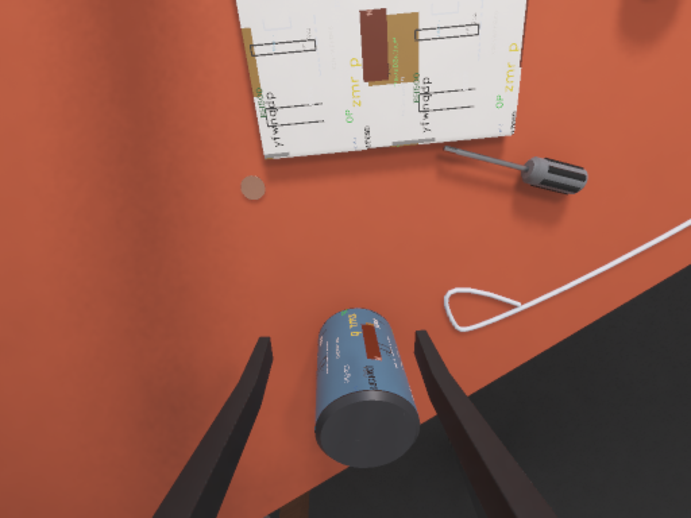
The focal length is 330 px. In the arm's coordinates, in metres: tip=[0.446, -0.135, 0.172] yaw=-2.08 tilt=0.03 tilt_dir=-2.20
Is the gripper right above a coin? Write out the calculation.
Coin: at (253, 188)
Where the gripper would land: (335, 237)
Error right in the image ≈ -0.063 m
Error up in the image ≈ 0.045 m
Image right, in the arm's axes = (cos(yaw), sin(yaw)) = (cos(-2.08), sin(-2.08)) = (-0.487, -0.873)
Image up, in the arm's axes = (-sin(yaw), cos(yaw)) = (0.873, -0.487)
Move = error right × image right + error up × image up = -0.063 × (-0.487, -0.873) + 0.045 × (0.873, -0.487) = (0.070, 0.033) m
Goal = tip + move = (0.446, -0.135) + (0.070, 0.033) = (0.516, -0.102) m
Distance to move = √(0.070² + 0.033²) = 0.077 m
Lined up (within 0.02 m)? 0.077 ≥ 0.02, so no
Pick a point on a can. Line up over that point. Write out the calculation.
Can: at (362, 391)
Where the gripper would land: (335, 237)
Error right in the image ≈ 0.012 m
Error up in the image ≈ -0.070 m
Image right, in the arm's axes = (cos(yaw), sin(yaw)) = (cos(-2.08), sin(-2.08)) = (-0.487, -0.873)
Image up, in the arm's axes = (-sin(yaw), cos(yaw)) = (0.873, -0.487)
Move = error right × image right + error up × image up = 0.012 × (-0.487, -0.873) + (-0.070) × (0.873, -0.487) = (-0.067, 0.024) m
Goal = tip + move = (0.446, -0.135) + (-0.067, 0.024) = (0.379, -0.111) m
Distance to move = √((-0.067)² + 0.024²) = 0.071 m
Lined up already (within 0.02 m)? 0.071 ≥ 0.02, so no
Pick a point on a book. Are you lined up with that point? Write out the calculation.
Book: at (381, 72)
Where the gripper would land: (335, 237)
Error right in the image ≈ 0.037 m
Error up in the image ≈ 0.123 m
Image right, in the arm's axes = (cos(yaw), sin(yaw)) = (cos(-2.08), sin(-2.08)) = (-0.487, -0.873)
Image up, in the arm's axes = (-sin(yaw), cos(yaw)) = (0.873, -0.487)
Move = error right × image right + error up × image up = 0.037 × (-0.487, -0.873) + 0.123 × (0.873, -0.487) = (0.089, -0.092) m
Goal = tip + move = (0.446, -0.135) + (0.089, -0.092) = (0.535, -0.227) m
Distance to move = √(0.089² + (-0.092)²) = 0.128 m
Lined up (within 0.02 m)? 0.128 ≥ 0.02, so no
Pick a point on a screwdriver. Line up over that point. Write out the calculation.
Screwdriver: at (539, 171)
Where the gripper would land: (335, 237)
Error right in the image ≈ 0.157 m
Error up in the image ≈ 0.052 m
Image right, in the arm's axes = (cos(yaw), sin(yaw)) = (cos(-2.08), sin(-2.08)) = (-0.487, -0.873)
Image up, in the arm's axes = (-sin(yaw), cos(yaw)) = (0.873, -0.487)
Move = error right × image right + error up × image up = 0.157 × (-0.487, -0.873) + 0.052 × (0.873, -0.487) = (-0.031, -0.162) m
Goal = tip + move = (0.446, -0.135) + (-0.031, -0.162) = (0.415, -0.297) m
Distance to move = √((-0.031)² + (-0.162)²) = 0.165 m
Lined up already (within 0.02 m)? 0.165 ≥ 0.02, so no
